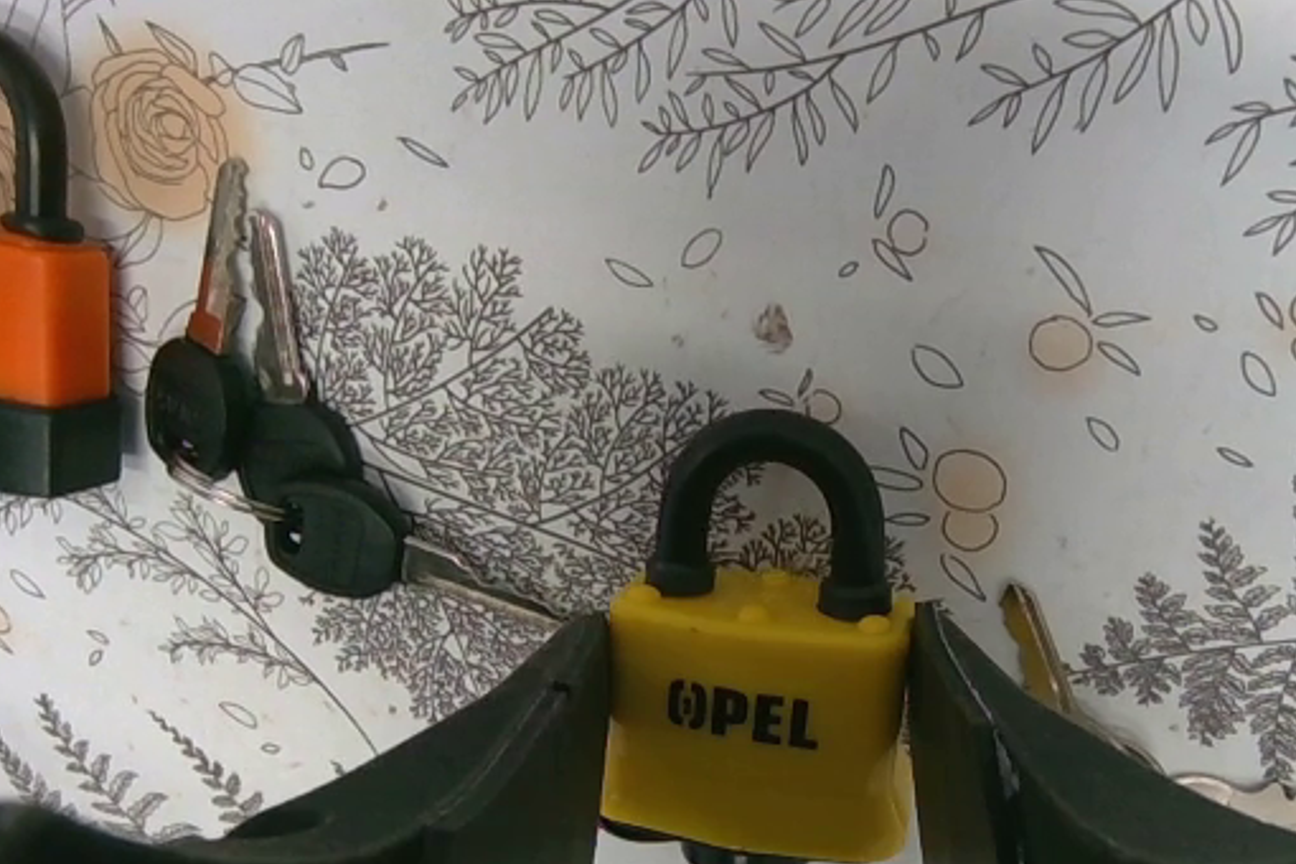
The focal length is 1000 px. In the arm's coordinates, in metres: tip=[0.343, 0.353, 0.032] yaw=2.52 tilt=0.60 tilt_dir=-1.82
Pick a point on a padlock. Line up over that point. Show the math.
Padlock: at (41, 425)
Going straight down, the gripper lands at: (764, 640)
Gap right in the image ≈ -0.120 m
Gap up in the image ≈ 0.027 m
Image right, in the arm's axes = (cos(yaw), sin(yaw)) = (cos(2.52), sin(2.52)) = (-0.813, 0.582)
Image up, in the arm's axes = (-sin(yaw), cos(yaw)) = (-0.582, -0.813)
Move = gap right × image right + gap up × image up = -0.120 × (-0.813, 0.582) + 0.027 × (-0.582, -0.813) = (0.082, -0.092) m
Goal = tip + move = (0.343, 0.353) + (0.082, -0.092) = (0.425, 0.261) m
Distance to move = √(0.082² + (-0.092)²) = 0.123 m
Lined up to begin with (within 0.02 m)? 0.123 ≥ 0.02, so no
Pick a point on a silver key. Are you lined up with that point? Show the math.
Silver key: at (278, 359)
Going straight down, the gripper lands at: (764, 640)
Gap right in the image ≈ -0.086 m
Gap up in the image ≈ 0.037 m
Image right, in the arm's axes = (cos(yaw), sin(yaw)) = (cos(2.52), sin(2.52)) = (-0.813, 0.582)
Image up, in the arm's axes = (-sin(yaw), cos(yaw)) = (-0.582, -0.813)
Move = gap right × image right + gap up × image up = -0.086 × (-0.813, 0.582) + 0.037 × (-0.582, -0.813) = (0.048, -0.080) m
Goal = tip + move = (0.343, 0.353) + (0.048, -0.080) = (0.391, 0.273) m
Distance to move = √(0.048² + (-0.080)²) = 0.093 m
Lined up (within 0.02 m)? 0.093 ≥ 0.02, so no
